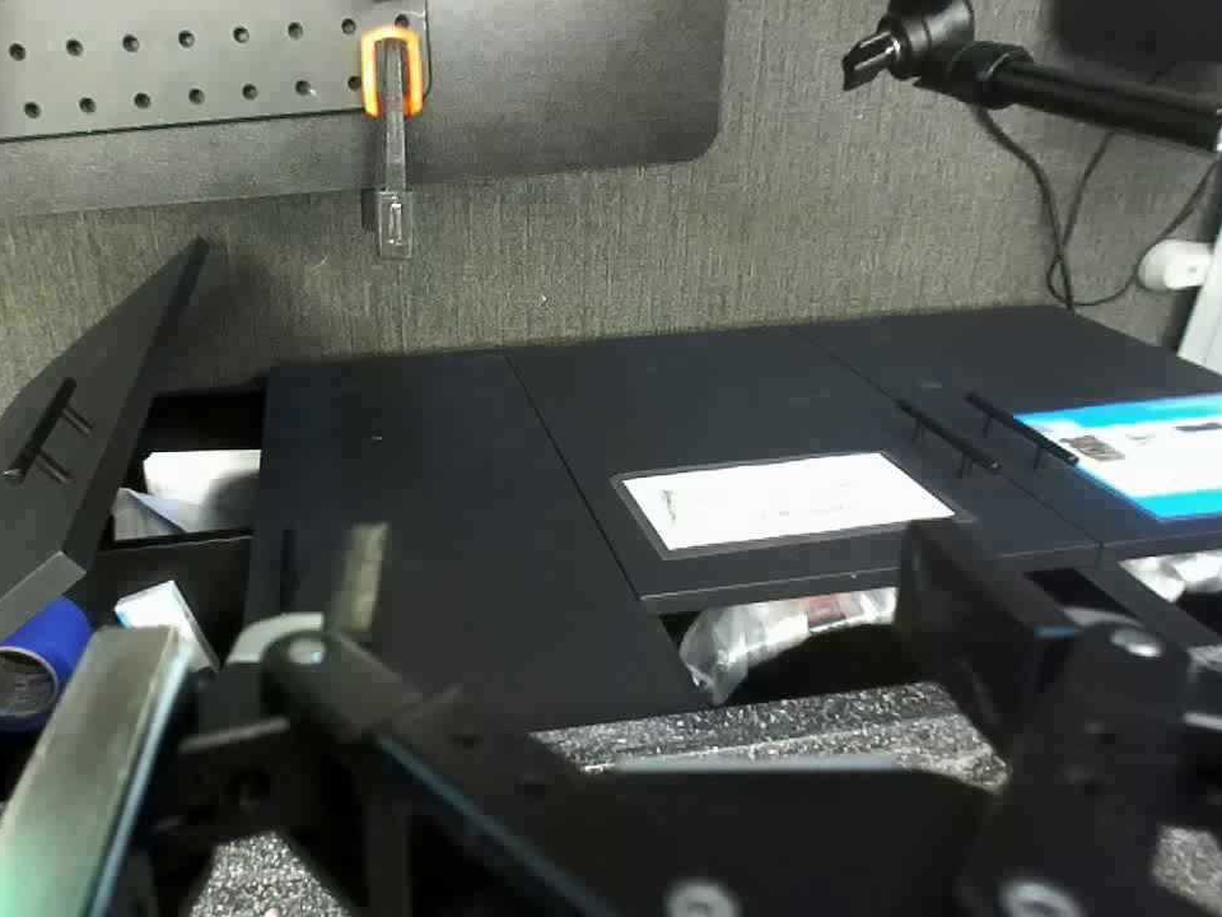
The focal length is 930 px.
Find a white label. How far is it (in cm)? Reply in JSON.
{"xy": [825, 494], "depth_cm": 88.8}
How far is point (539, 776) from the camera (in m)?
0.084
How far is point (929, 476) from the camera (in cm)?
91.3
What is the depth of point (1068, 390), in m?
1.087
